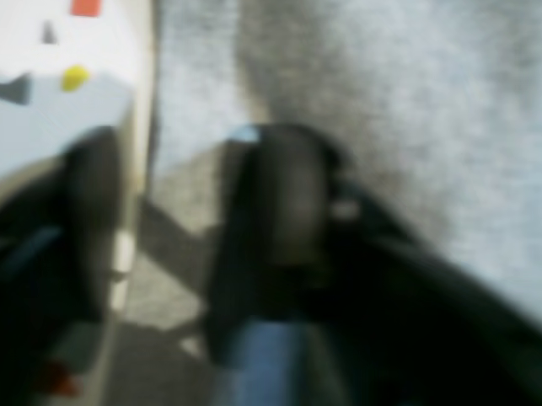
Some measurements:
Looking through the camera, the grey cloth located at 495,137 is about 11 cm away.
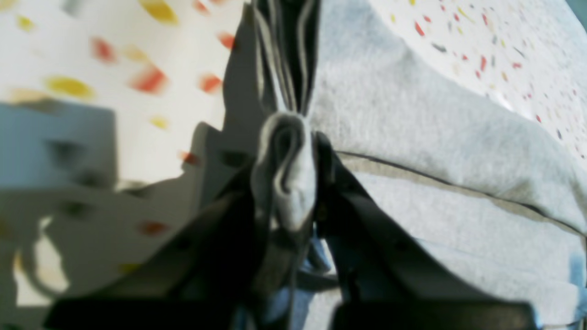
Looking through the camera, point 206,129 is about 11 cm away.
